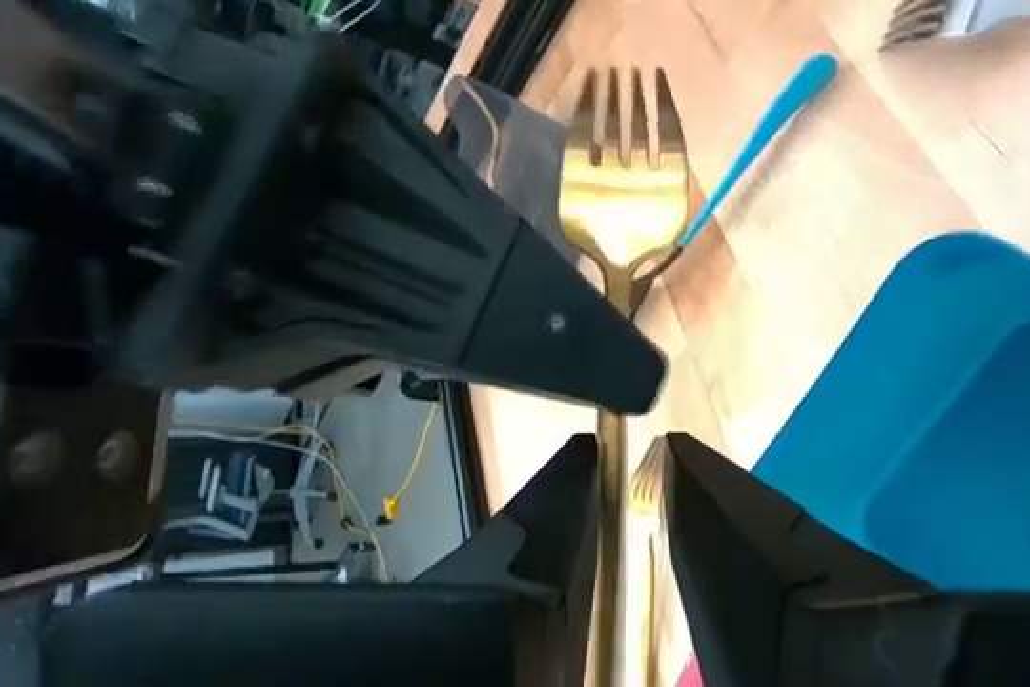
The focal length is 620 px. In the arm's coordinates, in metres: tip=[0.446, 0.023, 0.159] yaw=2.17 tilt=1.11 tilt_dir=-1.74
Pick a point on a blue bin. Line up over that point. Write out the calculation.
Blue bin: at (973, 447)
Where the gripper would land: (1026, 498)
Gap right in the image ≈ -0.012 m
Gap up in the image ≈ 0.018 m
Image right, in the arm's axes = (cos(yaw), sin(yaw)) = (cos(2.17), sin(2.17)) = (-0.564, 0.826)
Image up, in the arm's axes = (-sin(yaw), cos(yaw)) = (-0.826, -0.564)
Move = gap right * image right + gap up * image up = -0.012 * (-0.564, 0.826) + 0.018 * (-0.826, -0.564) = (-0.008, -0.020) m
Goal = tip + move = (0.446, 0.023) + (-0.008, -0.020) = (0.438, 0.003) m
Distance to move = sqrt((-0.008)^2 + (-0.020)^2) = 0.022 m
Lined up before the move (within 0.02 m)? 0.022 >= 0.02, so no
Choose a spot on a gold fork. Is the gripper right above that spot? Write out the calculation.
Gold fork: at (622, 172)
Where the gripper would land: (1026, 498)
Gap right in the image ≈ 0.005 m (as if seen from straight overhead; perspective puts the point's pixel left of the landing spot)
Gap up in the image ≈ 0.055 m
Image right, in the arm's axes = (cos(yaw), sin(yaw)) = (cos(2.17), sin(2.17)) = (-0.564, 0.826)
Image up, in the arm's axes = (-sin(yaw), cos(yaw)) = (-0.826, -0.564)
Move = gap right * image right + gap up * image up = 0.005 * (-0.564, 0.826) + 0.055 * (-0.826, -0.564) = (-0.048, -0.027) m
Goal = tip + move = (0.446, 0.023) + (-0.048, -0.027) = (0.398, -0.004) m
Distance to move = sqrt((-0.048)^2 + (-0.027)^2) = 0.055 m
Lined up (within 0.02 m)? 0.055 >= 0.02, so no
